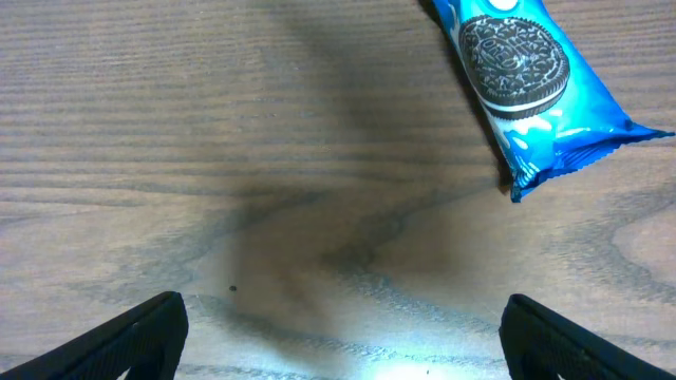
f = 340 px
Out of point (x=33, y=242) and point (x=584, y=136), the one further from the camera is point (x=33, y=242).
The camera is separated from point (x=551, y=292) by 154 mm.
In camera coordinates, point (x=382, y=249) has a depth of 160 mm.
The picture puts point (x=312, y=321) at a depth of 157 mm.
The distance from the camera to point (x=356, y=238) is 161 mm.
